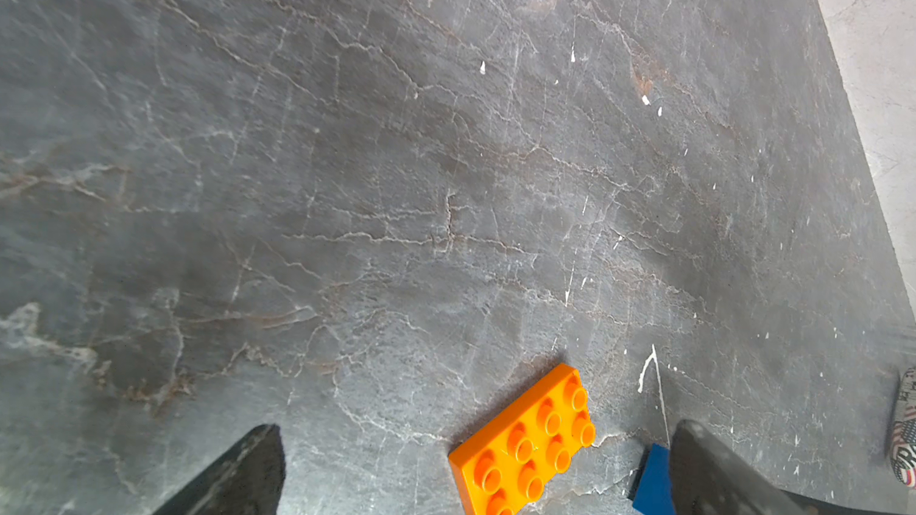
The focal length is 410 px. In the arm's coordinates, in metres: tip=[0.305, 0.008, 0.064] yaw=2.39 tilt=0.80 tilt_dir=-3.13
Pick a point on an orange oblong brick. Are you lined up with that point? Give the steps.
Orange oblong brick: at (511, 458)
Going straight down, the gripper lands at: (386, 389)
Offset right in the image ≈ 0.046 m
Offset up in the image ≈ -0.031 m
Image right, in the arm's axes = (cos(yaw), sin(yaw)) = (cos(2.39), sin(2.39)) = (-0.731, 0.683)
Image up, in the arm's axes = (-sin(yaw), cos(yaw)) = (-0.683, -0.731)
Move = offset right × image right + offset up × image up = 0.046 × (-0.731, 0.683) + (-0.031) × (-0.683, -0.731) = (-0.012, 0.054) m
Target = tip + move = (0.305, 0.008) + (-0.012, 0.054) = (0.293, 0.062) m
Length of the move = √((-0.012)² + 0.054²) = 0.055 m
Lined up (within 0.02 m)? 0.055 ≥ 0.02, so no
